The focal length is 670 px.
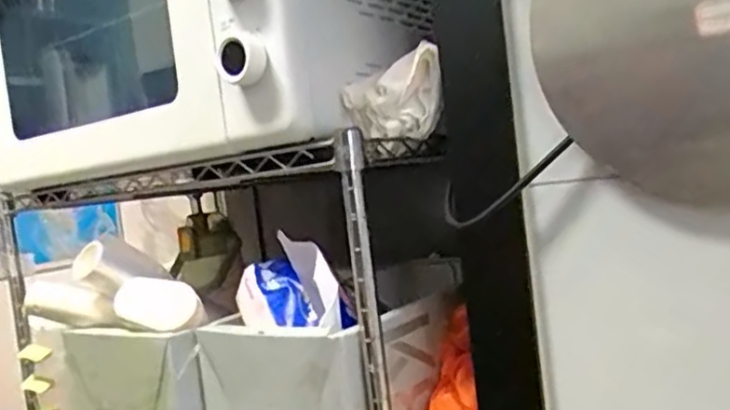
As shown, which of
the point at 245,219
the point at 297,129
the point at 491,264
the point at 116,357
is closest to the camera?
the point at 297,129

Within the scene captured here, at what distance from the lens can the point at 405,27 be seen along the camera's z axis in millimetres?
693

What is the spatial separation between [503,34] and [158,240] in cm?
68.0

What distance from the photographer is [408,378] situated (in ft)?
2.062

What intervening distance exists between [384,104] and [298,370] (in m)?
0.247

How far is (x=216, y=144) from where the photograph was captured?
1.990ft

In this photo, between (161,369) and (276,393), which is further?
(161,369)

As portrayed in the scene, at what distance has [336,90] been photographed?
59.3 centimetres

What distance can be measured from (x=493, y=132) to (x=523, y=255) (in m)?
0.108

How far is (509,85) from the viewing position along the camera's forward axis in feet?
1.800

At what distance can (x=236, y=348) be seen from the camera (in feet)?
2.038

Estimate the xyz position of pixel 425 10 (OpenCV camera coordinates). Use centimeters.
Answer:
(6.3, -20.0, 69.0)

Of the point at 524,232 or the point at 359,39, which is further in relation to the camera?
the point at 359,39

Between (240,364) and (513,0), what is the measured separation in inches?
15.63

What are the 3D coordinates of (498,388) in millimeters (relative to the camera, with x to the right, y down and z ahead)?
(125, 171, 623)

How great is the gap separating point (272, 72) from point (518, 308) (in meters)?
0.293

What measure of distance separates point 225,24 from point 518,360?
15.33 inches

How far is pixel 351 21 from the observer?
0.619 meters

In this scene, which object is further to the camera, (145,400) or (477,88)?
(145,400)

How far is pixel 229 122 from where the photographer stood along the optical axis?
0.591 meters

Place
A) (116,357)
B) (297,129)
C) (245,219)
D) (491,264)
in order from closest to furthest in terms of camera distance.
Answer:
1. (297,129)
2. (491,264)
3. (116,357)
4. (245,219)

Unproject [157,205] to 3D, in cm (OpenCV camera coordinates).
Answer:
(-31.9, 0.1, 102.9)

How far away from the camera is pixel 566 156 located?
520 millimetres
